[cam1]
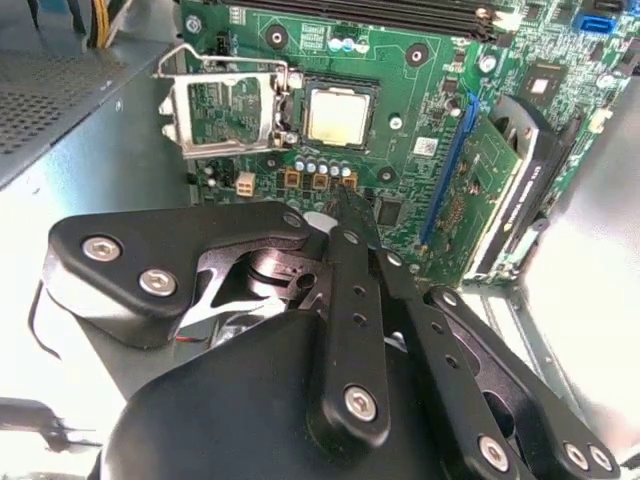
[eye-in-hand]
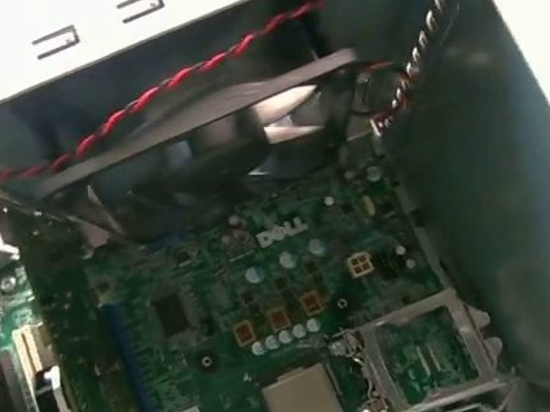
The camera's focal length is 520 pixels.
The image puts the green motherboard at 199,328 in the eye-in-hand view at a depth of 26.3 centimetres.
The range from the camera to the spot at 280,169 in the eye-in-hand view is 21.9 centimetres.
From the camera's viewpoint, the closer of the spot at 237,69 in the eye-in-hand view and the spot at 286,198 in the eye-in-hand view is the spot at 237,69 in the eye-in-hand view.
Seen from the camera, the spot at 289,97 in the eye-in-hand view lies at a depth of 16.7 centimetres.
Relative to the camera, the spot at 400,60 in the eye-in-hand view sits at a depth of 21.1 centimetres.
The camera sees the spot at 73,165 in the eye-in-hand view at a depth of 13.4 centimetres.
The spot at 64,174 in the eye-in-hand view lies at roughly 13.3 centimetres from the camera.
